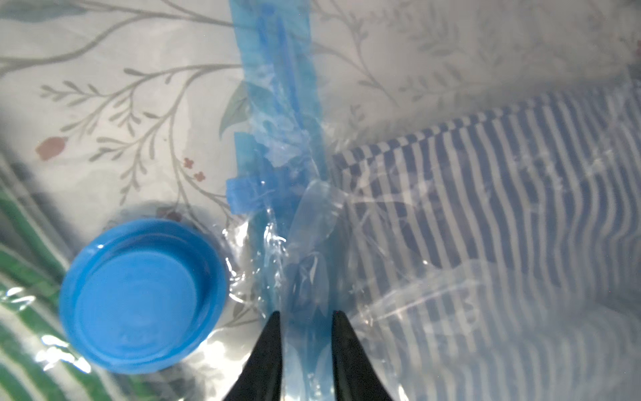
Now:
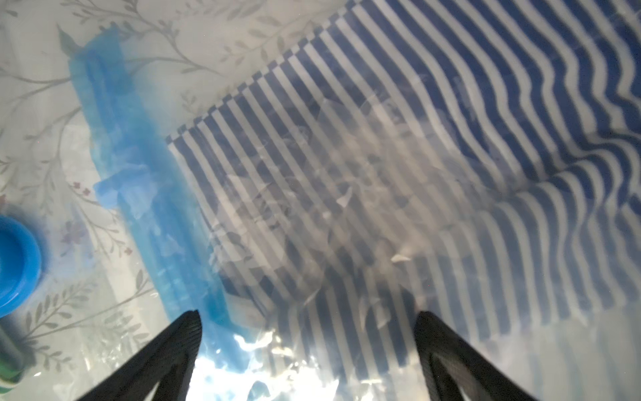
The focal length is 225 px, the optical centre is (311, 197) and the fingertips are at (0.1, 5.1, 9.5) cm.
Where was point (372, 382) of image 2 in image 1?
out of view
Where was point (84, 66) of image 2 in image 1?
[256, 20]
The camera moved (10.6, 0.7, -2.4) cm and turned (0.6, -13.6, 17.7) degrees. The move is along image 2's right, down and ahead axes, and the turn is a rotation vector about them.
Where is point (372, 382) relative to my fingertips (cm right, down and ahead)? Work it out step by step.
In image 1: out of view, so can't triangulate
Depth: about 10.9 cm
Right of the camera: about 3.0 cm
Down from the camera: about 8.4 cm
Offset = (right, down, depth) - fingertips = (3.0, 8.4, 10.9) - (0.1, 5.1, 9.5) = (2.9, 3.3, 1.4) cm
Between the fingers? no
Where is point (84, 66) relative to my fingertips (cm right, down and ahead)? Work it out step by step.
In image 1: (256, 20)
Lens distortion: small
Corrected for the turn = (256, 20) rotated by (-0.6, 13.6, -17.7) degrees = (263, 49)
Parallax in x = 263 - 84 = 179 px
Pixels from centre = 263 - 311 = -48 px
Depth = (focal length * move right - pixels from centre * move ahead) / parallax = (225 * 10.6 - (-48) * (-2.4)) / 179 = (2385 - 115.2) / 179 = 2269.8 / 179 = 12.7 cm
Right of the camera: about -12.9 cm
Down from the camera: about -7.0 cm
Offset = (right, down, depth) - fingertips = (-12.9, -7.0, 12.7) - (0.1, 5.1, 9.5) = (-13.0, -12.1, 3.2) cm
Between the fingers? no
